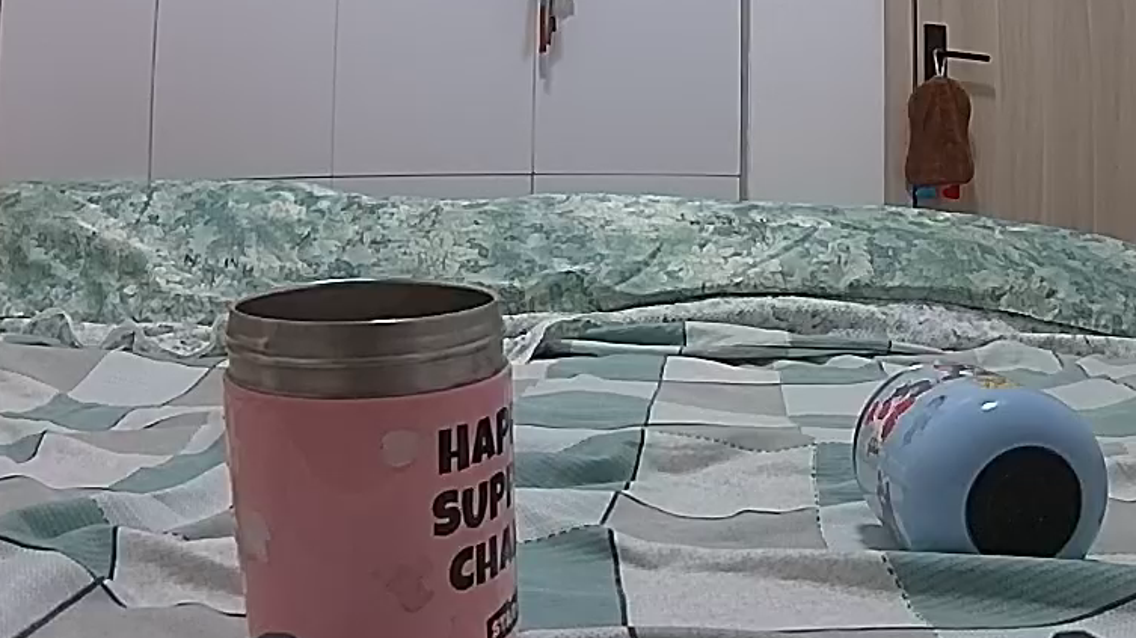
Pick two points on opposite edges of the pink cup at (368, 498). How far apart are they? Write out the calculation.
Actual size: about 7.6 cm
Endpoints: (234, 502), (511, 494)
Size in the image = sqrt((511 - 234)^2 + (502 - 494)^2) = 277 px
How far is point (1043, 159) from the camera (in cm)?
236.4
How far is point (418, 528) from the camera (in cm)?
28.3
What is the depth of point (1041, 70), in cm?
234.4
